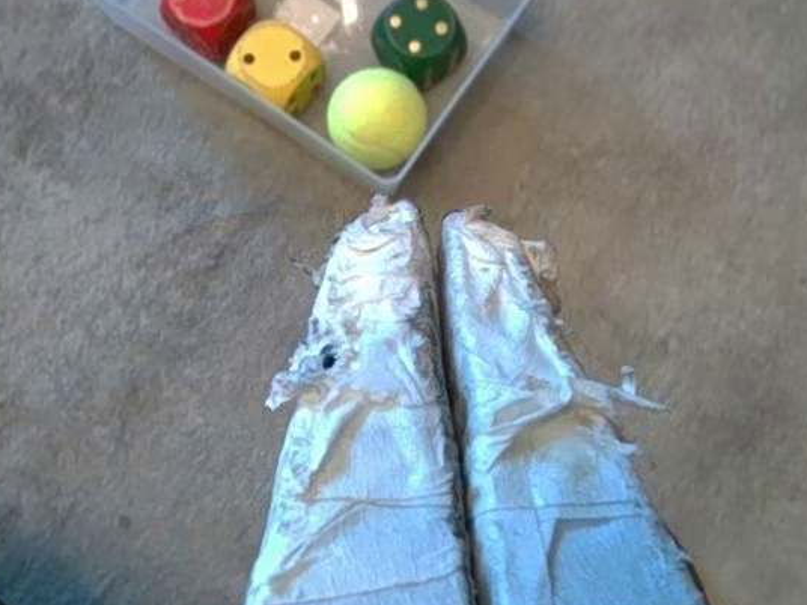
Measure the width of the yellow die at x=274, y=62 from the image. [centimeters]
approx. 6.1 cm
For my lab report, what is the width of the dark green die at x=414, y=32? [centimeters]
approx. 6.1 cm
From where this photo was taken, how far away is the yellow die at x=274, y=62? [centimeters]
approx. 63.7 cm
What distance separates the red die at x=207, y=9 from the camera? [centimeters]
approx. 64.5 cm
